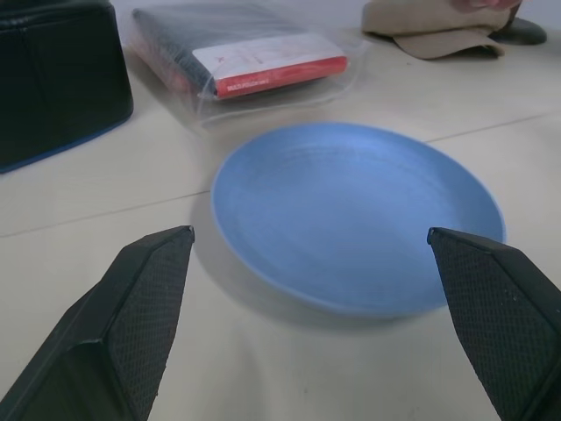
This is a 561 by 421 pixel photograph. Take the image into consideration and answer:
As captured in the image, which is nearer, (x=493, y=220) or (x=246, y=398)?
(x=246, y=398)

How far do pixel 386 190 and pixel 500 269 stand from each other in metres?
0.207

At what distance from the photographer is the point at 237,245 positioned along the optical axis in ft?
0.671

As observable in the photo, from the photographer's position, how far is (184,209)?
0.260 meters

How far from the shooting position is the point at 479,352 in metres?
0.078

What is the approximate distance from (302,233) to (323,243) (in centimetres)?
1.6

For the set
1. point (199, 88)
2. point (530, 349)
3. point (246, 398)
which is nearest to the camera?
point (530, 349)

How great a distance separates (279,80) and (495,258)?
13.39 inches

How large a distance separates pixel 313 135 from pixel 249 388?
22.0 cm

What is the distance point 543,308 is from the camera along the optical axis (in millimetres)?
61

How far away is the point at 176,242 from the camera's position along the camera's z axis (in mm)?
88

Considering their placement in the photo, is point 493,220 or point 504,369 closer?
point 504,369

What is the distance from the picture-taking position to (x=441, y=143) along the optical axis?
0.338 meters

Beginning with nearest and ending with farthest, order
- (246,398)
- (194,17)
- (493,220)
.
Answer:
(246,398) < (493,220) < (194,17)

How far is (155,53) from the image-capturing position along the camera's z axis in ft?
1.409

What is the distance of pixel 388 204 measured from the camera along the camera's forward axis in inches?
10.24

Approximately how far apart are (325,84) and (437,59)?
8.96 inches

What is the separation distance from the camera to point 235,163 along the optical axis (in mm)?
271

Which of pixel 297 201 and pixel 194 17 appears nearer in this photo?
pixel 297 201

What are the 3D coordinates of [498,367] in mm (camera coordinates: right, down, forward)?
(45, 32, 70)

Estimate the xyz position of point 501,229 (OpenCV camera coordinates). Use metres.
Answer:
(0.142, 0.011, 0.220)

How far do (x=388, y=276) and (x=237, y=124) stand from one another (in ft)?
0.755

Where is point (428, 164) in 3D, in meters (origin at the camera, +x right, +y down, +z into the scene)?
(0.122, -0.040, 0.285)
